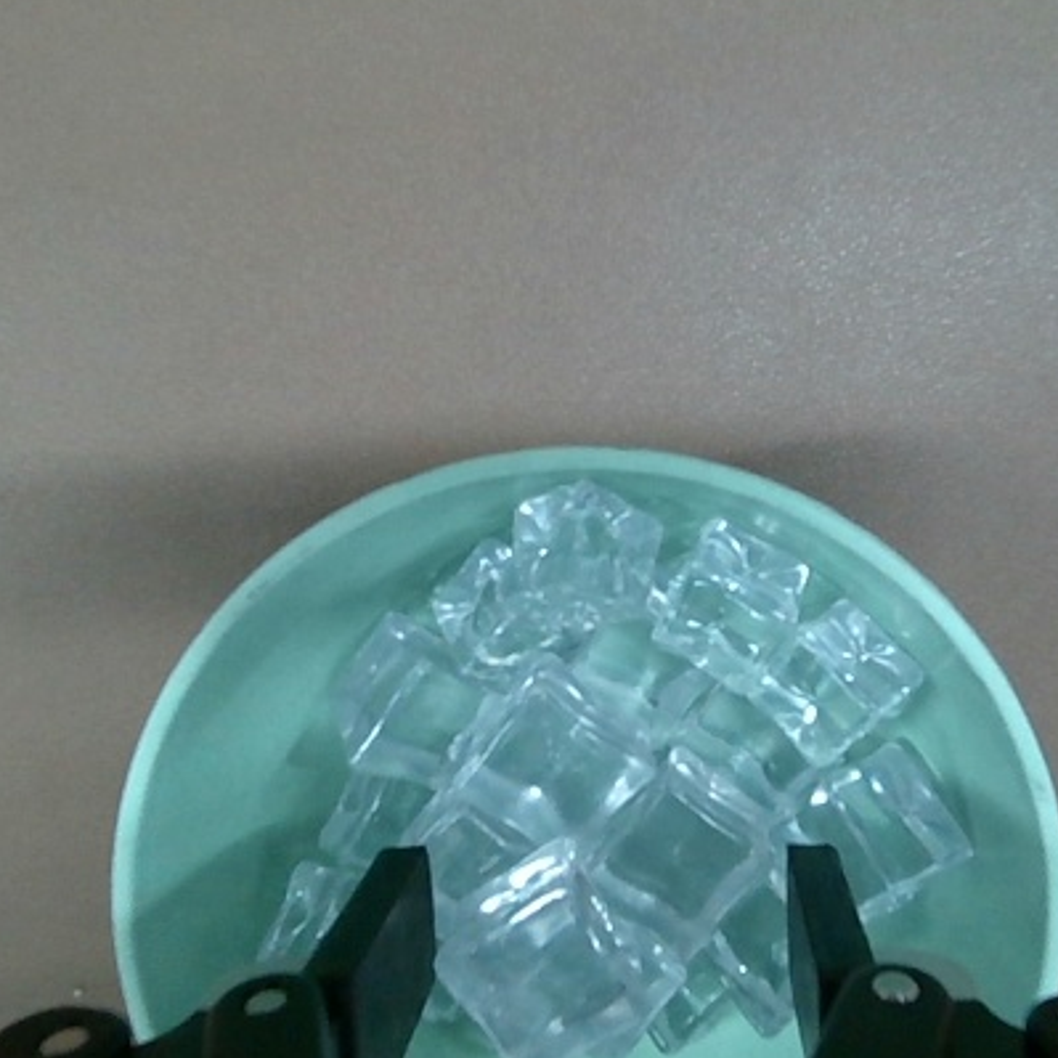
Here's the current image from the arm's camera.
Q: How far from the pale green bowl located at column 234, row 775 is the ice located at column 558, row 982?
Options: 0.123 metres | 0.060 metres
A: 0.060 metres
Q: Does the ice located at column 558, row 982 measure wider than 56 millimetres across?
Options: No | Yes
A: No
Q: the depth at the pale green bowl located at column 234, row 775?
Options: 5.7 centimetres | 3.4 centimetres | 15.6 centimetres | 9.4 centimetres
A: 15.6 centimetres
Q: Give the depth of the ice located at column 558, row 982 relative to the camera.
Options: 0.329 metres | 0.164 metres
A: 0.164 metres
